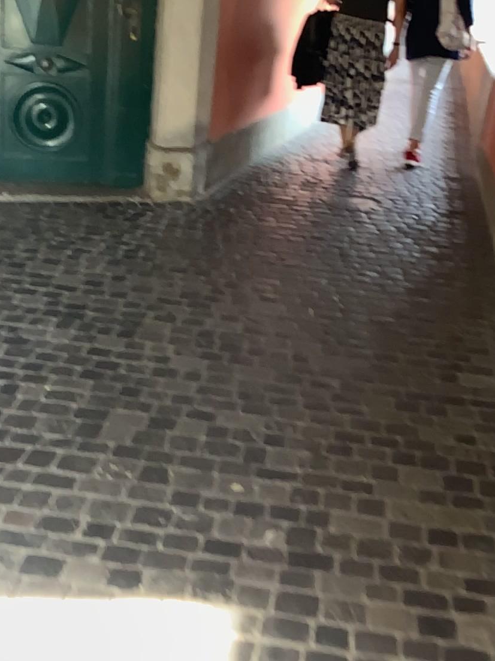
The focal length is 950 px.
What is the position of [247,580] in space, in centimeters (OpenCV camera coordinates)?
(0, 60, 232)

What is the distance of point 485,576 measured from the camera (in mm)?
2397

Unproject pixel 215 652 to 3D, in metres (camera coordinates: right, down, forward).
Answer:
(-0.07, 0.69, 2.10)

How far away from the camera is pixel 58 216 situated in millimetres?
4917

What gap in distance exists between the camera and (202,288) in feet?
13.5

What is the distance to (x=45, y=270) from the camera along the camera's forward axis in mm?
4173

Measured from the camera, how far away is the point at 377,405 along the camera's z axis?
10.6 feet

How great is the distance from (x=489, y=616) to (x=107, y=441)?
4.01ft

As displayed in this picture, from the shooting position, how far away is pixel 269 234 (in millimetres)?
4826

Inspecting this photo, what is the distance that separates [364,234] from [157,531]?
2.76 meters

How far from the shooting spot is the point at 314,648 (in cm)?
213

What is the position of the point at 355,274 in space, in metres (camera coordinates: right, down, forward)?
(0.50, -0.26, 4.37)

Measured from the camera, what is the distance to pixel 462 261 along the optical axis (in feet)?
15.2

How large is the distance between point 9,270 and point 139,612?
2286 millimetres

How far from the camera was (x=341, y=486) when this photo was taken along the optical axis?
276cm
